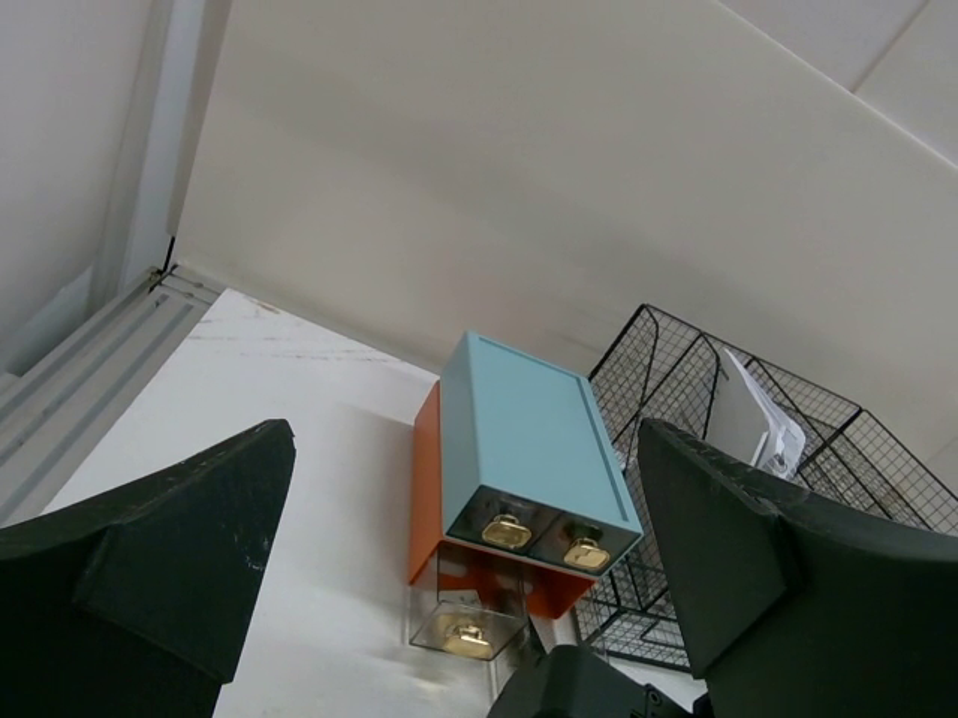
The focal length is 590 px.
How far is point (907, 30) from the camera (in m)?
0.625
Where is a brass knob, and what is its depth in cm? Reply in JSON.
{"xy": [503, 531], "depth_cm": 48.0}
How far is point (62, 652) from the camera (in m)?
0.069
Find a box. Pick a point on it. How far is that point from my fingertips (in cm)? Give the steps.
Where the fingertips would meet: at (460, 431), depth ≈ 14.9 cm
Box: at (533, 485), depth ≈ 49.0 cm
Forward = object depth − fingertip depth = 49.0 − 14.9 = 34.1 cm
Right of the fingertips ≈ 4.8 cm
Down from the fingertips ≈ 8.3 cm
Total distance = √(forward² + right² + down²) = √(34.1² + 4.8² + 8.3²) = 35.4 cm
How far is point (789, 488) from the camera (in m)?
0.094
